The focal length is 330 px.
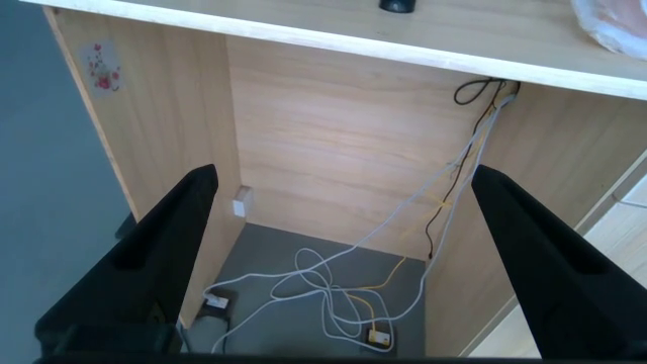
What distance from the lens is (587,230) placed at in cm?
48.0

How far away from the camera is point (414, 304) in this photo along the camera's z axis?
1.157m

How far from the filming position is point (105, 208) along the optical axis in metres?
1.334

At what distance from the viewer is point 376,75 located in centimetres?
87.4

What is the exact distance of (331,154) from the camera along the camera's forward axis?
1066 millimetres

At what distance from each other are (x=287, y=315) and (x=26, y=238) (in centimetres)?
99.9

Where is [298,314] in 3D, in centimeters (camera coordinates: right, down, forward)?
(-7.8, 43.3, 112.4)

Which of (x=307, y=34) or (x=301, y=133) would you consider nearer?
(x=307, y=34)

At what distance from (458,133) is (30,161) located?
165.8 cm

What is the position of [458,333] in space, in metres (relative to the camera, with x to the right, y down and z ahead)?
(0.349, 0.376, 0.853)

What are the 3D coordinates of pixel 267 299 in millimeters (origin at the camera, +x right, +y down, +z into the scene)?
(-187, 391, 1151)

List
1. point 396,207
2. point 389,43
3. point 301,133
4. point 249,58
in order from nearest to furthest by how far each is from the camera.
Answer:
point 389,43
point 249,58
point 301,133
point 396,207

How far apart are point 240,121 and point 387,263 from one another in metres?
0.739

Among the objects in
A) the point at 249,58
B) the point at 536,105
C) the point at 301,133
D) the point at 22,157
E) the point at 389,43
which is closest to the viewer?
the point at 389,43

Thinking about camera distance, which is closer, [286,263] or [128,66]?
[128,66]

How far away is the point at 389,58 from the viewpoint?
1.156 feet

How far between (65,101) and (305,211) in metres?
1.343

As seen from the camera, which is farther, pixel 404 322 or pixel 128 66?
pixel 404 322

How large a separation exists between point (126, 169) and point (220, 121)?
0.370 meters

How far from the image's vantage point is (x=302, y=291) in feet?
3.859

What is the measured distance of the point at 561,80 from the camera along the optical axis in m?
0.332

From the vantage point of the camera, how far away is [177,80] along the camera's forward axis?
705 mm

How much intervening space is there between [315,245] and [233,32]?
102.4cm
